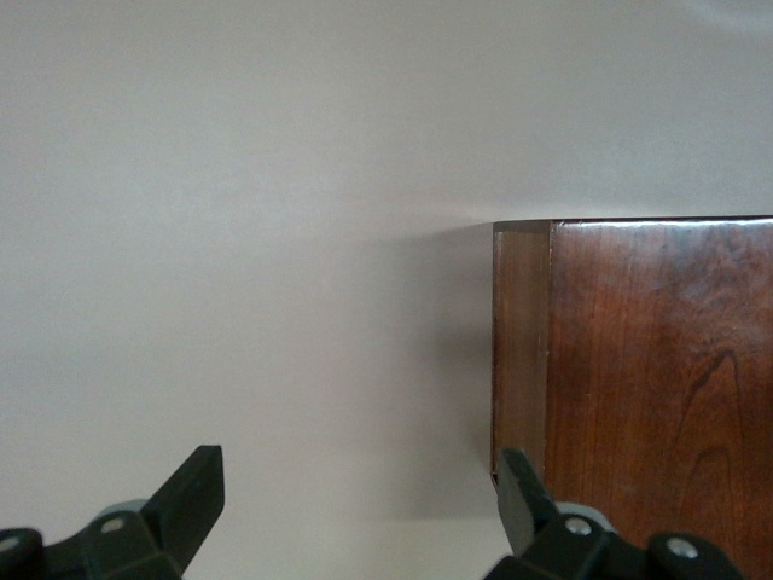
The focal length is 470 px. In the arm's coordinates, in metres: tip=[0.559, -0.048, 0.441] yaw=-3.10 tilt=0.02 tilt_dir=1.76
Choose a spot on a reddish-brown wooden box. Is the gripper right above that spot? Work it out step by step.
Reddish-brown wooden box: pixel (634, 323)
Spot straight below the gripper: (382, 306)
Offset right in the image ≈ 0.220 m
Offset up in the image ≈ 0.009 m (measured parallel to the ground, though from here the point appears below the landing spot)
Image right, in the arm's axes = (cos(yaw), sin(yaw)) = (cos(-3.10), sin(-3.10)) = (-0.999, -0.042)
Image up, in the arm's axes = (-sin(yaw), cos(yaw)) = (0.042, -0.999)
Move = offset right · image right + offset up · image up = 0.220 · (-0.999, -0.042) + 0.009 · (0.042, -0.999) = (-0.219, -0.018) m
Goal = tip + move = (0.559, -0.048) + (-0.219, -0.018) = (0.340, -0.066) m
Length of the move = √((-0.219)² + (-0.018)²) = 0.220 m
Lined up (within 0.02 m)? 0.220 ≥ 0.02, so no
